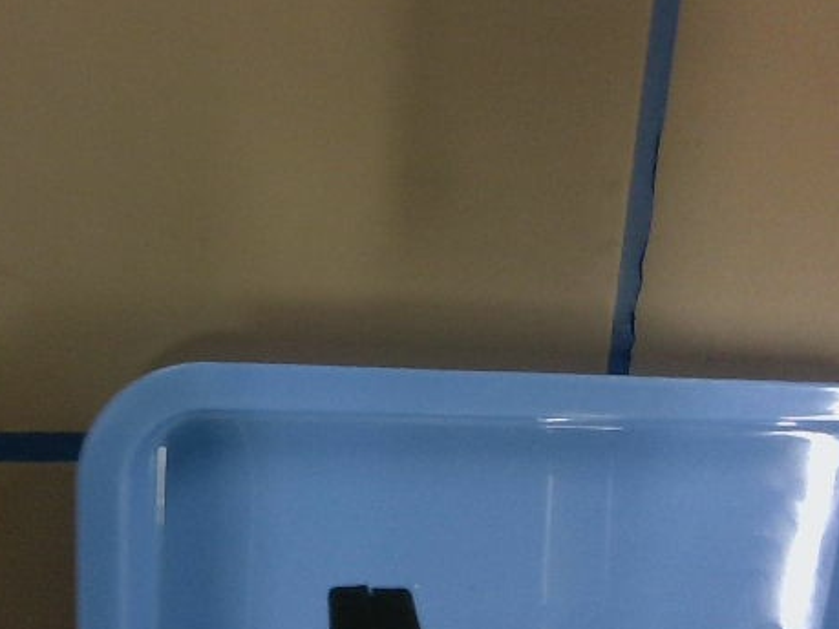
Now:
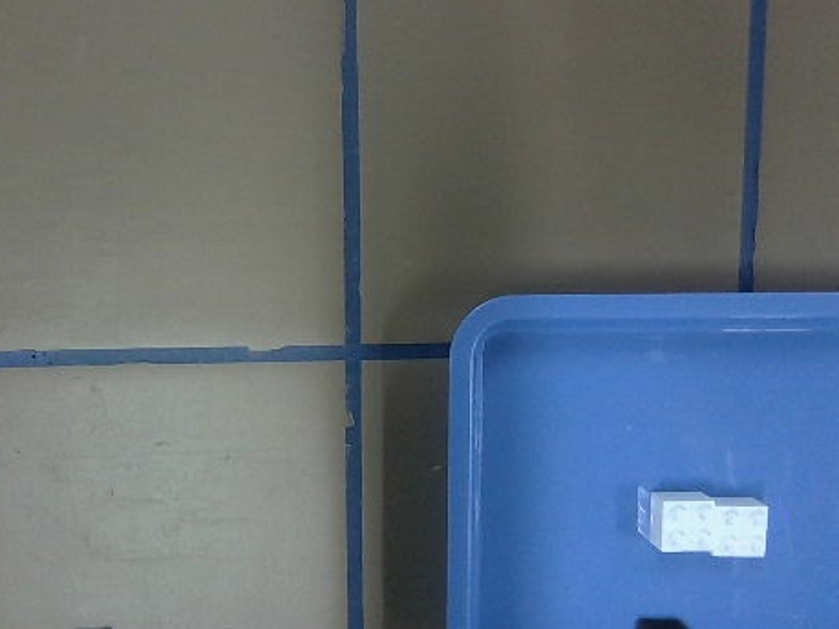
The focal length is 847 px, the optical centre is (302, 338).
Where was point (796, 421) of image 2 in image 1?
[671, 569]
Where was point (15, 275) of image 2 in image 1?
out of view
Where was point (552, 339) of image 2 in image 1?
[290, 431]
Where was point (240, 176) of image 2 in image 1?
out of view
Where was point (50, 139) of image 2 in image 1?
out of view
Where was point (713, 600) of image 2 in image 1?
out of view
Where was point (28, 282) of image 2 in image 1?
out of view
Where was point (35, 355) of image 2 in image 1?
out of view
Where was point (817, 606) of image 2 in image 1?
out of view
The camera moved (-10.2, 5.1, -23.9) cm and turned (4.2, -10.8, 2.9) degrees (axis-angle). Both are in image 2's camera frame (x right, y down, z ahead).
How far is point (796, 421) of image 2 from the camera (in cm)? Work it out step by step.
Same point in image 1: (671, 569)
Lens distortion: small
Corrected for the turn = (671, 569) rotated by (-4.2, 10.8, -2.9) degrees = (908, 642)
Disparity in y = 642 - 421 = 221 px
Pixels from centre = 642 - 338 = 304 px
Depth = (focal length × move down - pixels from centre × move ahead) / disparity = (847 × 5.1 - 304 × (-23.9)) / 221 = (4319.7 - (-7265.6)) / 221 = 11585.3 / 221 = 52.4 cm
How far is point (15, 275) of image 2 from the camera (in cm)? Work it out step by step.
Same point in image 1: out of view, so can't triangulate
Depth by eye ≈ 51.7 cm
